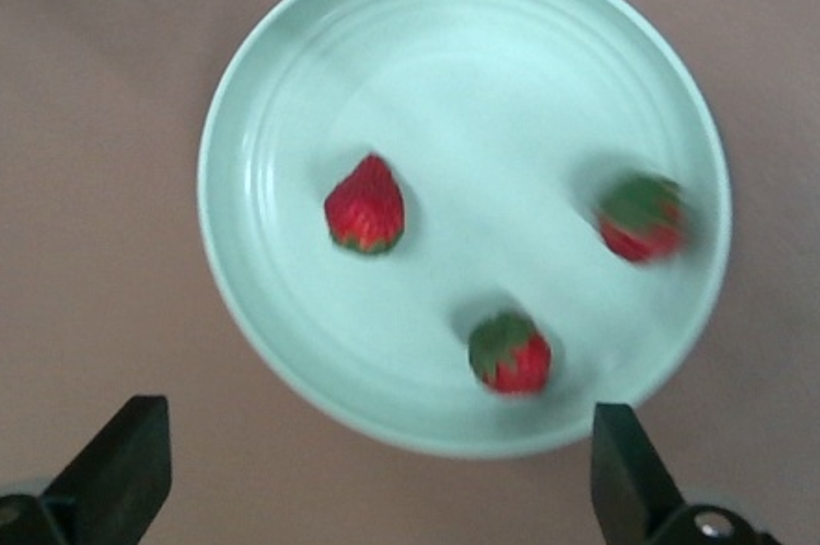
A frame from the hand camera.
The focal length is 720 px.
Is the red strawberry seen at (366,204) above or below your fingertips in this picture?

Above.

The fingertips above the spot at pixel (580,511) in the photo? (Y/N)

Y.

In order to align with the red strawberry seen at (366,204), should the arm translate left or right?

Left.

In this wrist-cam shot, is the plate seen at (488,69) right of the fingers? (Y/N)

Y.

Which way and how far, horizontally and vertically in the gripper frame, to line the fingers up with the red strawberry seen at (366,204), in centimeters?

Left by 1.3 cm, up by 4.0 cm.

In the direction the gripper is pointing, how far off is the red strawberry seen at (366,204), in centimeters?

Roughly 11.1 cm.

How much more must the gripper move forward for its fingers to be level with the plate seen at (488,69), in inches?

Roughly 4.5 in.

